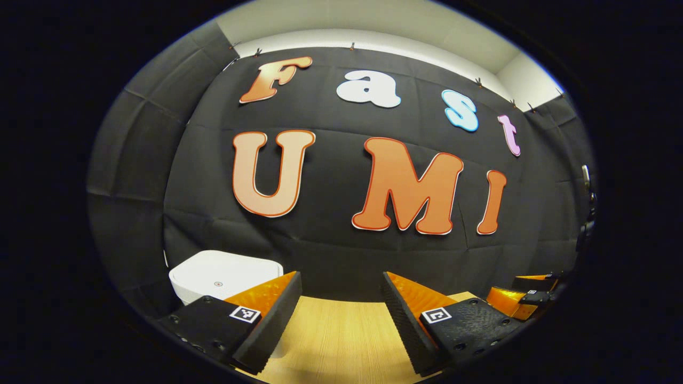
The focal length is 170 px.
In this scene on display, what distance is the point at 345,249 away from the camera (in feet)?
1.779

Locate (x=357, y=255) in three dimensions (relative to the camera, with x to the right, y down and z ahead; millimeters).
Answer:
(57, 234, 545)

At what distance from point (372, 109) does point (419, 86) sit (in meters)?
0.287

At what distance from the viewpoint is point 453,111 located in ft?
1.712

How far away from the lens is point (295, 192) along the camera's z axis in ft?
1.734

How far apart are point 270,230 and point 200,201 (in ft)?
1.119

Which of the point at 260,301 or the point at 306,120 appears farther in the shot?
the point at 306,120

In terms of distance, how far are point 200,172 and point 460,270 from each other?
1184 millimetres

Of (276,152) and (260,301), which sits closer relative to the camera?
(260,301)

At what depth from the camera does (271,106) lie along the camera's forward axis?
22.02 inches

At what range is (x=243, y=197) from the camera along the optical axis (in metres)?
0.555

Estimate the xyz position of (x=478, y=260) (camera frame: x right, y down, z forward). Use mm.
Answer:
(608, 328, 515)

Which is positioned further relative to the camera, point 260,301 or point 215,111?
point 215,111

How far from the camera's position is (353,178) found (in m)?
0.527

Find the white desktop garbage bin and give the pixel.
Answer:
[221, 277]

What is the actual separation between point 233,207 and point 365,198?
0.494 m

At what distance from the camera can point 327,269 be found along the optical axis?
0.558 m

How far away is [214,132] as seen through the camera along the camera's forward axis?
545mm
